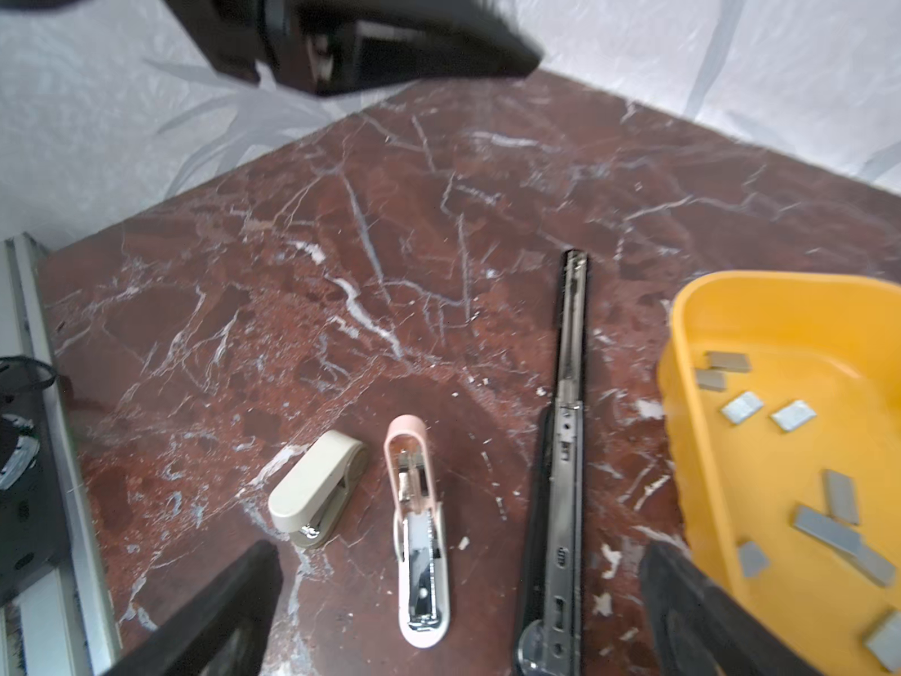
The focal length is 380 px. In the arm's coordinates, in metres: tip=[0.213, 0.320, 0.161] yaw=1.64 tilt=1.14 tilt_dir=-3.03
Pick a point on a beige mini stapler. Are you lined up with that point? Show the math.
Beige mini stapler: at (313, 492)
Going straight down, the gripper lands at: (477, 616)
Offset right in the picture ≈ -0.089 m
Offset up in the picture ≈ 0.052 m
Picture right, in the arm's axes = (cos(yaw), sin(yaw)) = (cos(1.64), sin(1.64)) = (-0.069, 0.998)
Picture up, in the arm's axes = (-sin(yaw), cos(yaw)) = (-0.998, -0.069)
Move = offset right * picture right + offset up * picture up = -0.089 * (-0.069, 0.998) + 0.052 * (-0.998, -0.069) = (-0.046, -0.092) m
Target = tip + move = (0.213, 0.320) + (-0.046, -0.092) = (0.167, 0.228) m
Length of the move = sqrt((-0.046)^2 + (-0.092)^2) = 0.103 m
Lined up (within 0.02 m)? 0.103 >= 0.02, so no
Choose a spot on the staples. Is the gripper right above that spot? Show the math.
Staples: at (825, 529)
Going straight down, the gripper lands at: (477, 616)
Offset right in the picture ≈ 0.198 m
Offset up in the picture ≈ 0.032 m
Picture right, in the arm's axes = (cos(yaw), sin(yaw)) = (cos(1.64), sin(1.64)) = (-0.069, 0.998)
Picture up, in the arm's axes = (-sin(yaw), cos(yaw)) = (-0.998, -0.069)
Move = offset right * picture right + offset up * picture up = 0.198 * (-0.069, 0.998) + 0.032 * (-0.998, -0.069) = (-0.046, 0.195) m
Target = tip + move = (0.213, 0.320) + (-0.046, 0.195) = (0.167, 0.515) m
Length of the move = sqrt((-0.046)^2 + 0.195^2) = 0.200 m
Lined up (within 0.02 m)? 0.200 >= 0.02, so no
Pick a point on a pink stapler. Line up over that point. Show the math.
Pink stapler: at (419, 544)
Going straight down, the gripper lands at: (477, 616)
Offset right in the picture ≈ -0.031 m
Offset up in the picture ≈ 0.031 m
Picture right, in the arm's axes = (cos(yaw), sin(yaw)) = (cos(1.64), sin(1.64)) = (-0.069, 0.998)
Picture up, in the arm's axes = (-sin(yaw), cos(yaw)) = (-0.998, -0.069)
Move = offset right * picture right + offset up * picture up = -0.031 * (-0.069, 0.998) + 0.031 * (-0.998, -0.069) = (-0.029, -0.033) m
Target = tip + move = (0.213, 0.320) + (-0.029, -0.033) = (0.184, 0.287) m
Length of the move = sqrt((-0.029)^2 + (-0.033)^2) = 0.044 m
Already lined up (within 0.02 m)? 0.044 >= 0.02, so no
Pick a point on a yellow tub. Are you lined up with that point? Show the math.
Yellow tub: at (681, 433)
Going straight down, the gripper lands at: (477, 616)
Offset right in the picture ≈ 0.126 m
Offset up in the picture ≈ 0.078 m
Picture right, in the arm's axes = (cos(yaw), sin(yaw)) = (cos(1.64), sin(1.64)) = (-0.069, 0.998)
Picture up, in the arm's axes = (-sin(yaw), cos(yaw)) = (-0.998, -0.069)
Move = offset right * picture right + offset up * picture up = 0.126 * (-0.069, 0.998) + 0.078 * (-0.998, -0.069) = (-0.087, 0.120) m
Target = tip + move = (0.213, 0.320) + (-0.087, 0.120) = (0.126, 0.440) m
Length of the move = sqrt((-0.087)^2 + 0.120^2) = 0.148 m
Lined up (within 0.02 m)? 0.148 >= 0.02, so no
